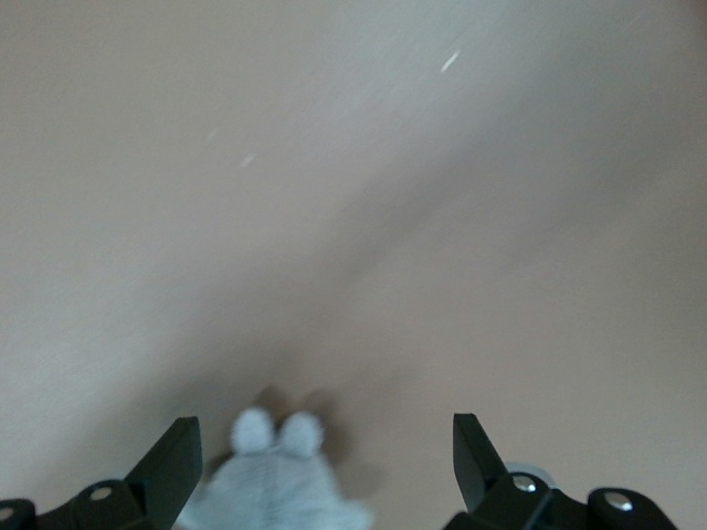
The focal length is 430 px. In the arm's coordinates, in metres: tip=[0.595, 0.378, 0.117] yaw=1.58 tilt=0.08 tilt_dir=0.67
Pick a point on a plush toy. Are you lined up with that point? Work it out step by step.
Plush toy: at (278, 483)
Going straight down, the gripper lands at: (328, 329)
Error right in the image ≈ -0.029 m
Error up in the image ≈ -0.069 m
Image right, in the arm's axes = (cos(yaw), sin(yaw)) = (cos(1.58), sin(1.58)) = (-0.009, 1.000)
Image up, in the arm's axes = (-sin(yaw), cos(yaw)) = (-1.000, -0.009)
Move = error right · image right + error up · image up = -0.029 · (-0.009, 1.000) + (-0.069) · (-1.000, -0.009) = (0.069, -0.028) m
Target = tip + move = (0.595, 0.378) + (0.069, -0.028) = (0.664, 0.350) m
Length of the move = √(0.069² + (-0.028)²) = 0.074 m
Lined up (within 0.02 m)? 0.074 ≥ 0.02, so no
